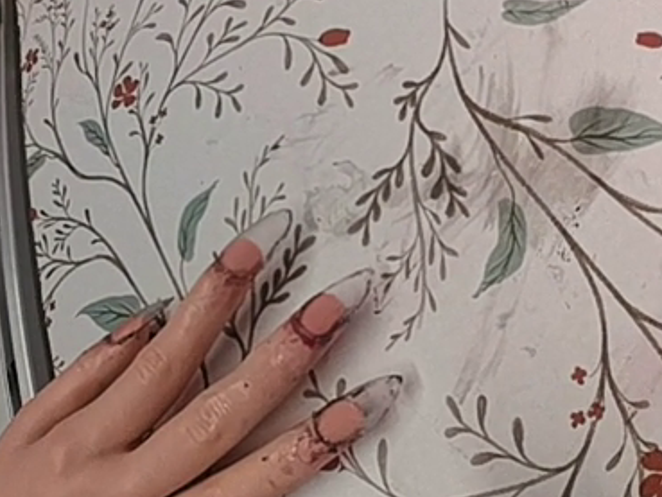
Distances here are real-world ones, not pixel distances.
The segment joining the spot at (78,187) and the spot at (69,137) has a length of 3 centimeters.
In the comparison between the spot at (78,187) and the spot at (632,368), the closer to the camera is the spot at (632,368).
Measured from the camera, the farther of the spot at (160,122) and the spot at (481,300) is the spot at (160,122).
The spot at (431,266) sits 16 centimeters from the camera.
